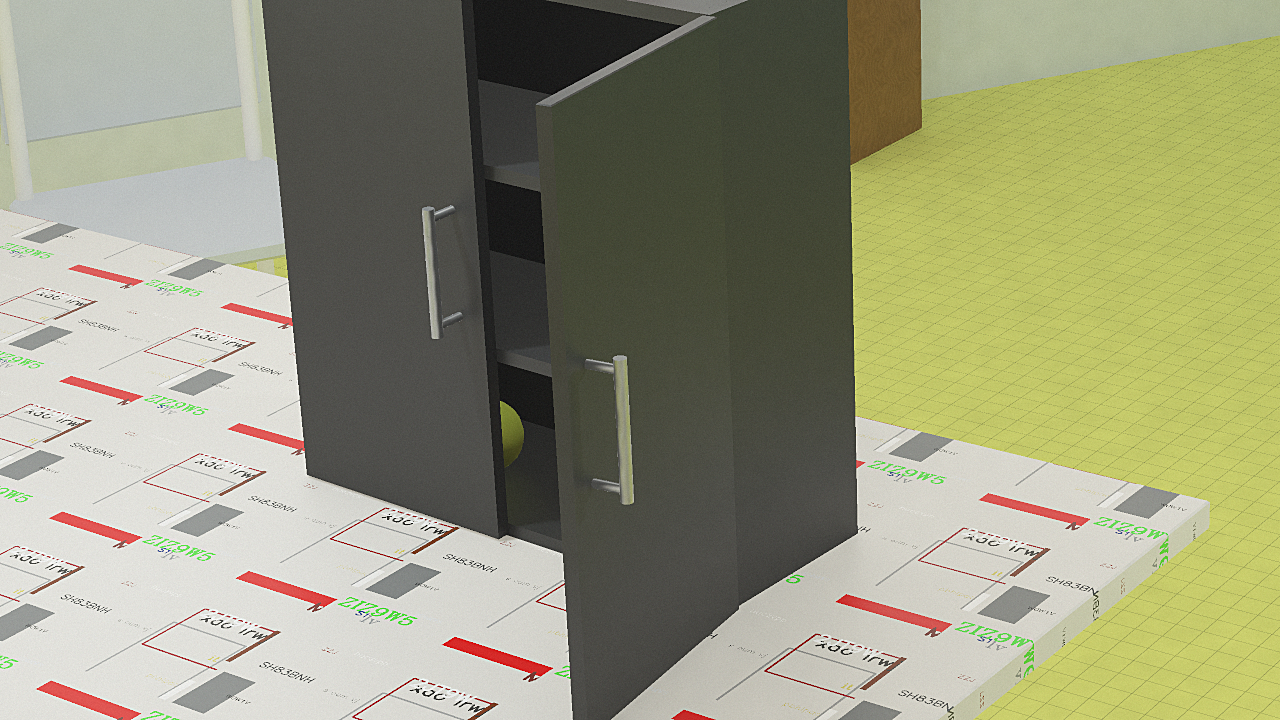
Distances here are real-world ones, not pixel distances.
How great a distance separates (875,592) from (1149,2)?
4293 mm

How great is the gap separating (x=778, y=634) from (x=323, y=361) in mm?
551

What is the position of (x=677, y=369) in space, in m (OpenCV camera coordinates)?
(0.031, 0.008, 2.472)

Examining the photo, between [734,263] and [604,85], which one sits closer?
[604,85]

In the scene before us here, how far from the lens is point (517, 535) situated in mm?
2795

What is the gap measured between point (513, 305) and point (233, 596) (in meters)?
0.377

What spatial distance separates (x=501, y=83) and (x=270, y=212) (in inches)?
73.62

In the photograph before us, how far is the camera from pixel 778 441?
8.674ft

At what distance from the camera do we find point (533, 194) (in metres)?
2.904

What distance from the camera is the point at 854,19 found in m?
6.096

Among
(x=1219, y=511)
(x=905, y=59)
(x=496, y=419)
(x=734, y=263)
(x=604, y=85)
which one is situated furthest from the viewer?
(x=905, y=59)

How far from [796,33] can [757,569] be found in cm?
47.4

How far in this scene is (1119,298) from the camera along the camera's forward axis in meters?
5.453

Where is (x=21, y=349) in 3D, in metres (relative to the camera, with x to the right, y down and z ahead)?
(-0.671, -0.011, 3.290)

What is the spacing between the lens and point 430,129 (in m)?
2.673

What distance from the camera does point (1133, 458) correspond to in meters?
4.815

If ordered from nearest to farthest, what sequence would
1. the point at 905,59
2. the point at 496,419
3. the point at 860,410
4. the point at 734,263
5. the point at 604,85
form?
the point at 604,85 < the point at 734,263 < the point at 496,419 < the point at 860,410 < the point at 905,59

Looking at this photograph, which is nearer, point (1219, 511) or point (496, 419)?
point (496, 419)

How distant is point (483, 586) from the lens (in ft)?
8.887

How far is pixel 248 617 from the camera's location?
105.24 inches

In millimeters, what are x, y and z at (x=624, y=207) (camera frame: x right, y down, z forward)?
(-12, -118, 2355)

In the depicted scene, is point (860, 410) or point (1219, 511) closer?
point (1219, 511)

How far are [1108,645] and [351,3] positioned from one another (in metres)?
1.939
